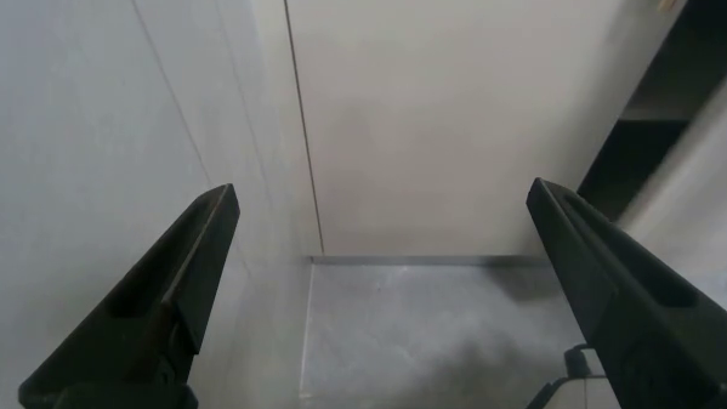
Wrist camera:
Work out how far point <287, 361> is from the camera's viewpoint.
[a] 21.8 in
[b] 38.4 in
a
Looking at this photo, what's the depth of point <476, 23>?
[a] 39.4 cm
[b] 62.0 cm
a
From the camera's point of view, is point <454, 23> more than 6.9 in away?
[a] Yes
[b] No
a
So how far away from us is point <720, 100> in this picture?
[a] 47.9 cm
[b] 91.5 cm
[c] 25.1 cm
a
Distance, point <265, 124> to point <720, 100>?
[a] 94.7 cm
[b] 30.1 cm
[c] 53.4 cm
c
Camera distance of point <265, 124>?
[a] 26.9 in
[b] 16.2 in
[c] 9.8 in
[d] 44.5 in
b
